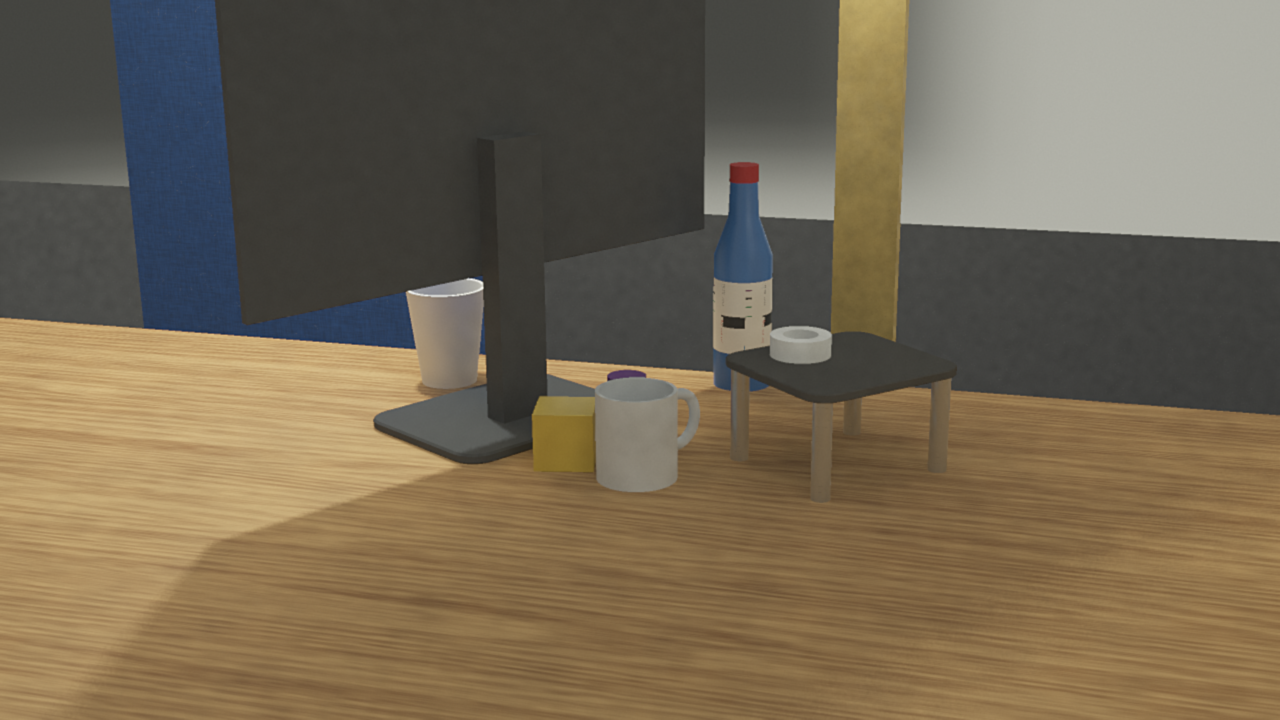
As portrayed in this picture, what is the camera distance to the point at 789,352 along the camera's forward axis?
1.35 metres

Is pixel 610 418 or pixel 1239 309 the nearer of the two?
pixel 610 418

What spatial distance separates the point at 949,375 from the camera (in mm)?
1324

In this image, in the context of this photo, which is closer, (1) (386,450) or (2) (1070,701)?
(2) (1070,701)

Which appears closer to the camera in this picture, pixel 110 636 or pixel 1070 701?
pixel 1070 701

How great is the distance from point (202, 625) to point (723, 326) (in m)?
0.67

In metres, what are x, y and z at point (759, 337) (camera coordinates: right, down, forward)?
(0.122, -0.023, 1.575)

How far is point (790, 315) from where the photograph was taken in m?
4.62

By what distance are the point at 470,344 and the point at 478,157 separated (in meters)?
0.26

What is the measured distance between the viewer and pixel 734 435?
1.38 meters

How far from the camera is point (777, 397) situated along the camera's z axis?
1567mm

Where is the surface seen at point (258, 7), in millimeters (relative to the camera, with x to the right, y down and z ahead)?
(-305, -282, 1229)

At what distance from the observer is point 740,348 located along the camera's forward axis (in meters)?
1.57

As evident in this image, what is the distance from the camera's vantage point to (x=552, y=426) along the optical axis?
4.444 feet

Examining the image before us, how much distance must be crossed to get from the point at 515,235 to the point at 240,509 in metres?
0.35

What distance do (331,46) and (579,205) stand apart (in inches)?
12.67

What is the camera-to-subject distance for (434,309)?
1.57 metres

